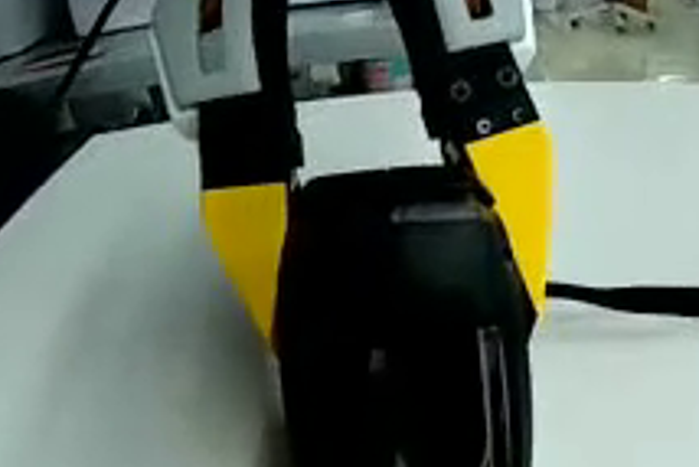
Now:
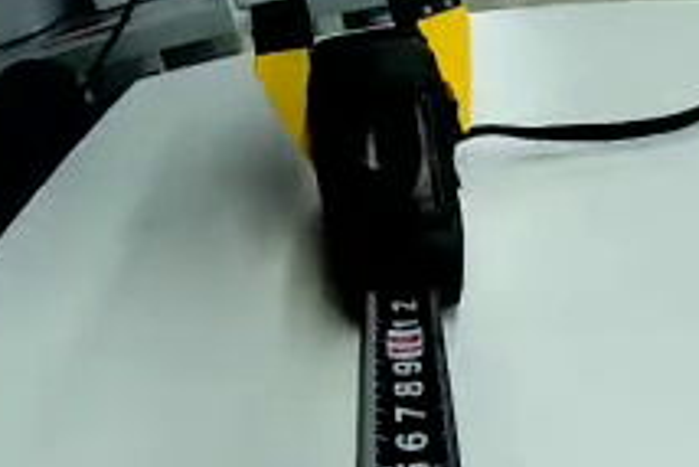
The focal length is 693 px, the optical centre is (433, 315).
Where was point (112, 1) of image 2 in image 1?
[86, 30]
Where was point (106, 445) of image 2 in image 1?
out of view
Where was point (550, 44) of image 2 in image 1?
[598, 137]
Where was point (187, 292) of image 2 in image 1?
out of view
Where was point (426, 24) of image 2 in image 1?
[480, 151]
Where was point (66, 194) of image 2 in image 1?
out of view
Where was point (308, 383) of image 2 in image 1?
out of view
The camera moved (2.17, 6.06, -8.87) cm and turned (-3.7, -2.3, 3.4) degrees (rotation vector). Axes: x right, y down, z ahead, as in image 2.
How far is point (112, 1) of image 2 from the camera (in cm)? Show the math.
In image 1: (86, 30)
Lens distortion: too large to triangulate
Depth by eye ≈ 115.8 cm
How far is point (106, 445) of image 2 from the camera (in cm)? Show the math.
In image 1: out of view, so can't triangulate
Depth by eye ≈ 20.3 cm
